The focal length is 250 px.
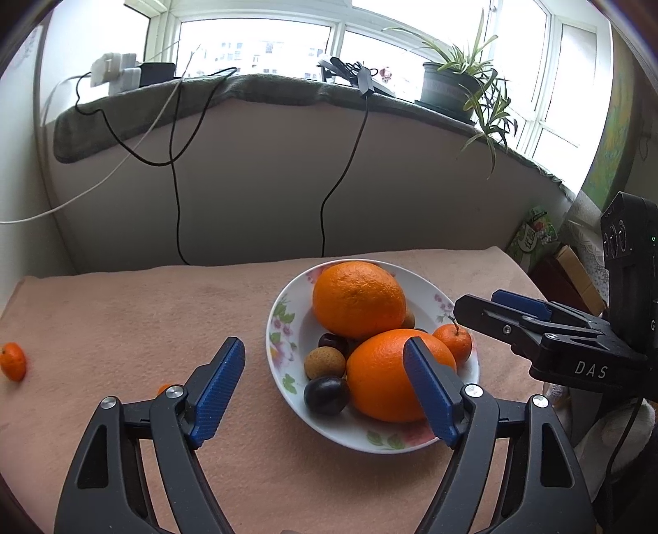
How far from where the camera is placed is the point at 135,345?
0.166 metres

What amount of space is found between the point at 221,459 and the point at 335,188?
0.381 metres

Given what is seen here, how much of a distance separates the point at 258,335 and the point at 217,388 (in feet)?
0.407

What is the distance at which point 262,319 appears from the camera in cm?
21.5

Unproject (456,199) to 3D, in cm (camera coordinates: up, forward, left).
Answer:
(16.3, 48.6, -29.0)

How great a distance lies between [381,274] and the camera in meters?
0.177

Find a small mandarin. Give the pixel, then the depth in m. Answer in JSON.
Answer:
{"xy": [454, 341], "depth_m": 0.169}

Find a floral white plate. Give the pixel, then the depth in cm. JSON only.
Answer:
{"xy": [284, 328], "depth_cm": 18.5}

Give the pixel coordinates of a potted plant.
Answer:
(457,86)

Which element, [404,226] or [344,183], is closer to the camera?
[344,183]

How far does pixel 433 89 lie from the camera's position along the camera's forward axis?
38.9 cm

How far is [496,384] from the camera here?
193 mm

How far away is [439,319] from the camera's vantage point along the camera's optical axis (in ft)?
0.730

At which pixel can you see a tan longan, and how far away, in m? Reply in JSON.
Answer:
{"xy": [324, 362], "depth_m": 0.155}

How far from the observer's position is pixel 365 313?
0.540ft

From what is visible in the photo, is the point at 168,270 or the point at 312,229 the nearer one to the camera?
the point at 168,270

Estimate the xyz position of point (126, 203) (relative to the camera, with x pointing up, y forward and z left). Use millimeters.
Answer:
(106, 289, 301)

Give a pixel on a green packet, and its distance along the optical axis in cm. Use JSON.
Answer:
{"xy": [534, 238], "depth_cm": 59.0}

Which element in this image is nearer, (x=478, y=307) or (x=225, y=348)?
(x=225, y=348)

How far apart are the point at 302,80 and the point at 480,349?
0.399 metres

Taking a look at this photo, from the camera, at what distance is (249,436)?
141 millimetres

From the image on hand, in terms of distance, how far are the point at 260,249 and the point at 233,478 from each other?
355 mm

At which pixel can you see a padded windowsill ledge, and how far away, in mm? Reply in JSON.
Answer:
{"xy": [246, 88], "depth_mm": 247}
